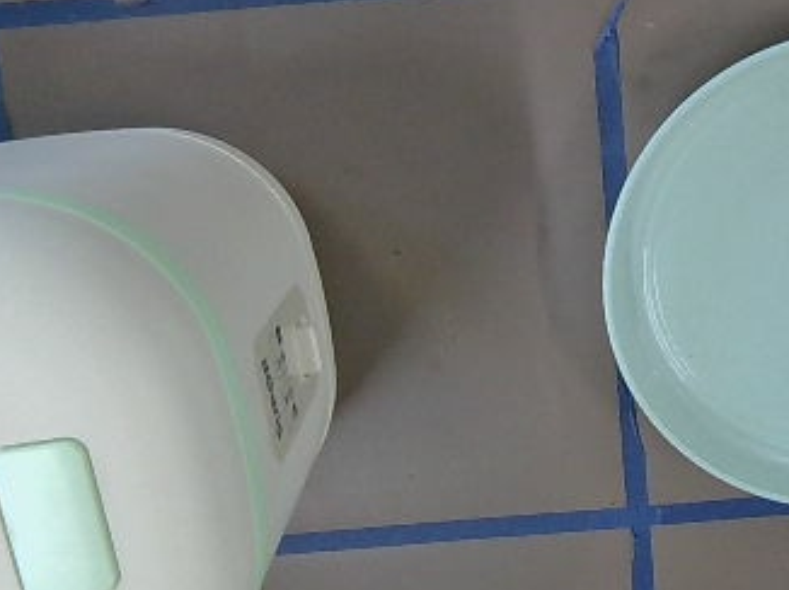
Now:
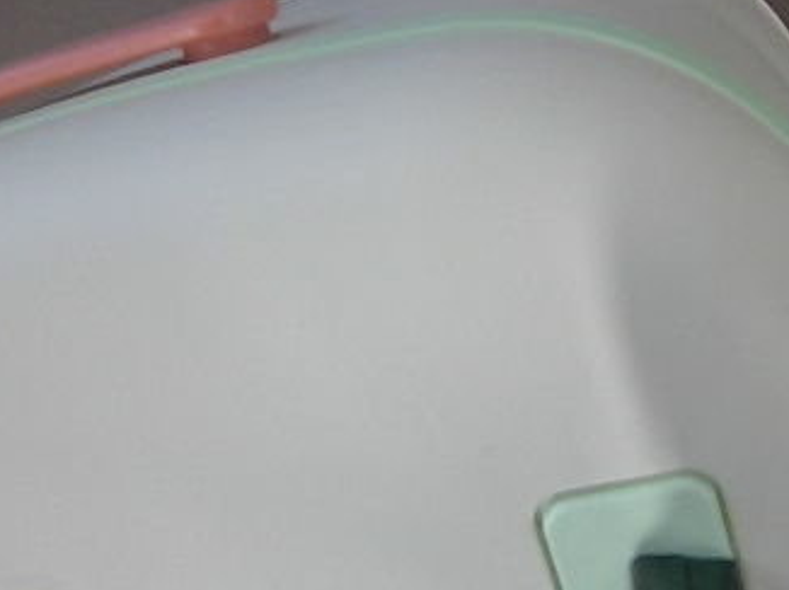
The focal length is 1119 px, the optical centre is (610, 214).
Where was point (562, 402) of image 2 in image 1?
[4, 397]
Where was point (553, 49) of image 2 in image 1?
[31, 215]
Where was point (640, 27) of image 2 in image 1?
[98, 206]
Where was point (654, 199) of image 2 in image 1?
[65, 295]
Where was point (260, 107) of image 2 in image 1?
out of view
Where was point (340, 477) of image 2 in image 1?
out of view
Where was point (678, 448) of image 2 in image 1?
[66, 426]
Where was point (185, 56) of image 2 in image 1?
out of view
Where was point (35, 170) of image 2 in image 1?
out of view
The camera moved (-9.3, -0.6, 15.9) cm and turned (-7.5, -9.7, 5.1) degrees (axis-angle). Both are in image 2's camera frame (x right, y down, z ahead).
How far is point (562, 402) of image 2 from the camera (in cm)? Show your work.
Match in image 1: (4, 397)
Lens distortion: small
Corrected for the turn = (4, 397) rotated by (7.5, 9.7, -5.1) degrees = (248, 282)
Disparity in x = 248 - 562 = -314 px
Pixels from centre = 248 - 610 = -362 px
Depth = (focal length * move right - pixels from centre * move ahead) / disparity = (1119 * (-9.3) - (-362) * 15.9) / (-314) = (-10406.7 - (-5755.8)) / (-314) = -4650.9 / (-314) = 14.8 cm
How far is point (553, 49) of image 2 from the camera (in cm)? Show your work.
Match in image 1: (31, 215)
Lens distortion: small
Corrected for the turn = (31, 215) rotated by (7.5, 9.7, -5.1) degrees = (247, 113)
Disparity in x = 247 - 553 = -306 px
Pixels from centre = 247 - 610 = -363 px
Depth = (focal length * move right - pixels from centre * move ahead) / disparity = (1119 * (-9.3) - (-363) * 15.9) / (-306) = (-10406.7 - (-5771.7)) / (-306) = -4635 / (-306) = 15.1 cm
